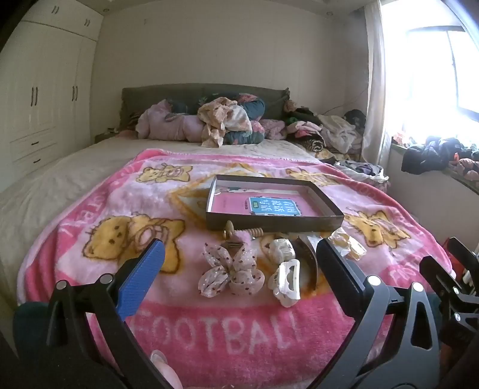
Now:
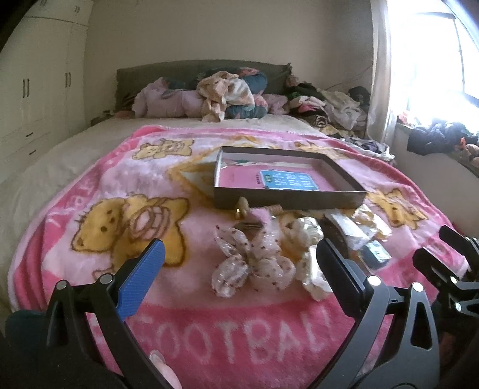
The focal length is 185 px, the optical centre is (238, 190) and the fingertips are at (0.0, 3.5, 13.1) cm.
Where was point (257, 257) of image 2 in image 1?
[236, 269]
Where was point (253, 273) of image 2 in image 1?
[231, 281]
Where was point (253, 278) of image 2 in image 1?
[231, 285]
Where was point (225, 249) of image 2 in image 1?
[211, 261]
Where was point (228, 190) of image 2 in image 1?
[219, 214]
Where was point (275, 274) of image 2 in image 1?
[248, 282]
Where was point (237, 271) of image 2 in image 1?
[219, 278]
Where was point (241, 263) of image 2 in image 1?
[223, 272]
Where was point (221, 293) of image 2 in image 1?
[205, 293]
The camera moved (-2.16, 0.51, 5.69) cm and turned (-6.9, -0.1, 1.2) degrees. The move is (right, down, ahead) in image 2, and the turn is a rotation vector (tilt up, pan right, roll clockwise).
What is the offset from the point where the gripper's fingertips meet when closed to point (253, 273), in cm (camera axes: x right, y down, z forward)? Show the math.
Same point in image 1: (231, 281)
Lens distortion: small
With the camera's turn undone = (231, 281) rotated by (6.9, 0.1, -1.2) degrees = (233, 255)
Shift in x = 233 - 253 = -20 px
Pixels from centre = 233 - 238 = -5 px
Depth = (focal length * move right - pixels from centre * move ahead) / shift = (185 * (-2.16) - (-5) * 5.69) / (-20) = (-399.6 - (-28.45)) / (-20) = -371.15 / (-20) = 18.6 cm
Right of the camera ≈ 1.6 cm
Down from the camera ≈ 9.1 cm
From the fingertips = (right, down, depth) - fingertips = (1.6, 9.1, 18.6) - (0.0, 3.5, 13.1) = (1.6, 5.6, 5.5) cm
Between the fingers? no
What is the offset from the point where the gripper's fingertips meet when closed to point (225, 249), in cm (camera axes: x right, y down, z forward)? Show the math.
Same point in image 1: (211, 261)
Lens distortion: too large to triangulate
Depth by eye ≈ 20.2 cm
Right of the camera ≈ -1.5 cm
Down from the camera ≈ 6.7 cm
From the fingertips = (right, down, depth) - fingertips = (-1.5, 6.7, 20.2) - (0.0, 3.5, 13.1) = (-1.5, 3.2, 7.1) cm
Between the fingers? no
